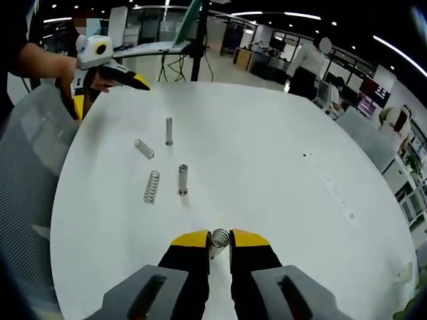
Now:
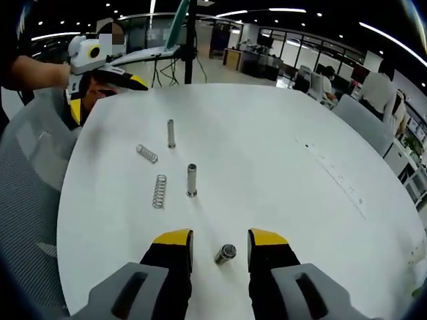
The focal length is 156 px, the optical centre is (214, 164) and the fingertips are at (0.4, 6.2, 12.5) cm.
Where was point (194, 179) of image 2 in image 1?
[185, 178]
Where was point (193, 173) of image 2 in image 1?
[184, 174]
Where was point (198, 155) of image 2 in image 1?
[193, 154]
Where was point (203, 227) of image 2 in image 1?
[190, 225]
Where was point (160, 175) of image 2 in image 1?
[154, 171]
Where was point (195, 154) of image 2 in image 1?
[191, 152]
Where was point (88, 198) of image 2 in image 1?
[84, 187]
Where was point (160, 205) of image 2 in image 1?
[151, 200]
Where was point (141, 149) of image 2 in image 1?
[139, 144]
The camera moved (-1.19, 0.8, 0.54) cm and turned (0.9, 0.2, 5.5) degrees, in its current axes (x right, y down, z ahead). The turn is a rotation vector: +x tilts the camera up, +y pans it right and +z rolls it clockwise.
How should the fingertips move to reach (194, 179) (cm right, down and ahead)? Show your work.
In image 1: (185, 178)
Lens distortion: small
Without the rotation = (185, 178) rotated by (-0.9, -0.2, -5.5) degrees = (186, 183)
Shift in x = 186 - 194 = -8 px, too small to triangulate
Estimated depth ≈ 20.5 cm
Right of the camera = (x - centre x) * depth / focal length = (194 - 214) * 20.5 / 156 = -2.6 cm
Down from the camera = (y - centre y) * depth / focal length = (179 - 164) * 20.5 / 156 = 2.0 cm
Offset = (right, down, depth) - fingertips = (-2.6, 2.0, 20.5) - (0.4, 6.2, 12.5) = (-3.0, -4.2, 8.0) cm
Would the fingertips close on that exact spot? no
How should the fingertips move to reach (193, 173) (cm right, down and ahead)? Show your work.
In image 1: (184, 174)
Lens distortion: small
Without the rotation = (184, 174) rotated by (-0.9, -0.2, -5.5) degrees = (185, 179)
Shift in x = 185 - 193 = -8 px, too small to triangulate
Estimated depth ≈ 19.6 cm
Right of the camera = (x - centre x) * depth / focal length = (193 - 214) * 19.6 / 156 = -2.6 cm
Down from the camera = (y - centre y) * depth / focal length = (173 - 164) * 19.6 / 156 = 1.1 cm
Offset = (right, down, depth) - fingertips = (-2.6, 1.1, 19.6) - (0.4, 6.2, 12.5) = (-3.0, -5.1, 7.1) cm
Would the fingertips close on that exact spot? no
